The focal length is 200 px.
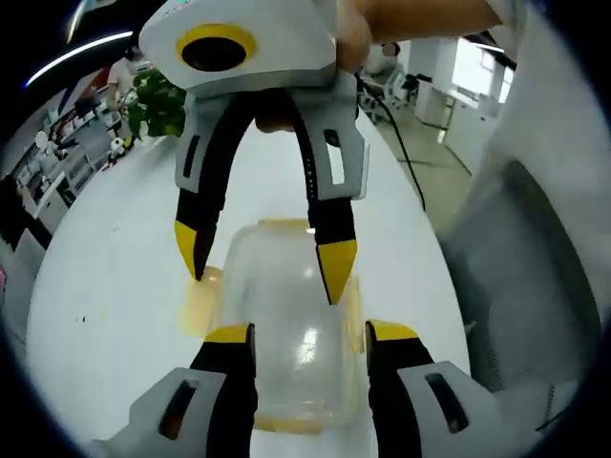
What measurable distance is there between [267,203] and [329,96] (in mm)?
245

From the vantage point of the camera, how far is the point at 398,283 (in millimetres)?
226

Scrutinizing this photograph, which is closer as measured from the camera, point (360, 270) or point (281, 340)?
point (281, 340)

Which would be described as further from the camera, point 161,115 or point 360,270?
point 161,115

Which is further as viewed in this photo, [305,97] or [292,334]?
[292,334]

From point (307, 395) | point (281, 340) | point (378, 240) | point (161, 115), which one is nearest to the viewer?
point (307, 395)

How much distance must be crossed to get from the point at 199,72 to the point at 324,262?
0.12 meters

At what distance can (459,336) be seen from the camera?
0.565 ft

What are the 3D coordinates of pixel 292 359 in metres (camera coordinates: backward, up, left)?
(-0.173, -0.129, 0.018)

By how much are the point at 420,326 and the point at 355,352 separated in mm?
83

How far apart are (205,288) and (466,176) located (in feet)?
9.12

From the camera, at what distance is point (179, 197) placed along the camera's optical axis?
0.11m

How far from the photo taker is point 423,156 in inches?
82.79

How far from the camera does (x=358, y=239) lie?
270 millimetres

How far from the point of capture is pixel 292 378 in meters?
0.16

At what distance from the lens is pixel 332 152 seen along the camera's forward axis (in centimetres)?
9.1

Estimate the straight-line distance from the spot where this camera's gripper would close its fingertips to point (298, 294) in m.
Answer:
0.10

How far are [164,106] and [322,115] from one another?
529 millimetres

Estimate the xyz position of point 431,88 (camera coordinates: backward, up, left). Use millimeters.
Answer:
(-2228, 2292, -1968)

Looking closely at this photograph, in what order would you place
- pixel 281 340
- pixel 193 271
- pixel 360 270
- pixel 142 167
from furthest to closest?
pixel 142 167 > pixel 360 270 > pixel 281 340 > pixel 193 271

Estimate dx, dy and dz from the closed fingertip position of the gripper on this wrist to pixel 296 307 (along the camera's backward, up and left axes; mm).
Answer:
(-85, -34, 13)

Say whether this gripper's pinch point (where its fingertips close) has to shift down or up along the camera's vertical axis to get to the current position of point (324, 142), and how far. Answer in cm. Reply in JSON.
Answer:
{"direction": "up", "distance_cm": 9.1}

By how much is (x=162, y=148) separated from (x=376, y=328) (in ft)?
2.45

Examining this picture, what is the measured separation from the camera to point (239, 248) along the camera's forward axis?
0.26 metres

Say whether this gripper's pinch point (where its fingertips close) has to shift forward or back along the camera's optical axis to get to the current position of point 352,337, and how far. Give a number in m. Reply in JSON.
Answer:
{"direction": "forward", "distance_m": 0.061}

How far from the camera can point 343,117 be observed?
0.280 ft

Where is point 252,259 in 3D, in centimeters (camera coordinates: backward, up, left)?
(-24.9, -3.7, 7.4)
